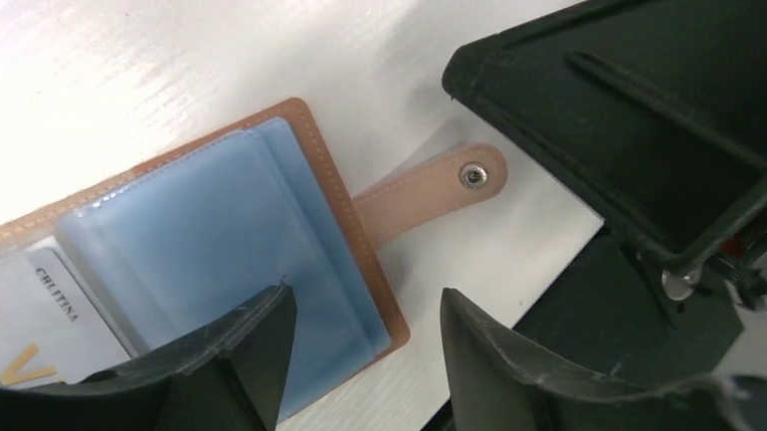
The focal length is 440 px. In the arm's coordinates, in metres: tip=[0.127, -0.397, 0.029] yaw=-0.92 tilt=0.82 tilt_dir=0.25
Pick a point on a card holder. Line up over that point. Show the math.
Card holder: pixel (248, 231)
Where the gripper would land: (355, 288)
Error right in the picture ≈ -0.036 m
Error up in the picture ≈ 0.021 m
Picture right, in the arm's axes = (cos(yaw), sin(yaw)) = (cos(-0.92), sin(-0.92)) = (0.606, -0.796)
Picture up, in the arm's axes = (-sin(yaw), cos(yaw)) = (0.796, 0.606)
Move = error right × picture right + error up × picture up = -0.036 × (0.606, -0.796) + 0.021 × (0.796, 0.606) = (-0.005, 0.041) m
Goal = tip + move = (0.127, -0.397) + (-0.005, 0.041) = (0.122, -0.356) m
Distance to move = √((-0.005)² + 0.041²) = 0.041 m
Lined up before the move (within 0.02 m)? 0.041 ≥ 0.02, so no
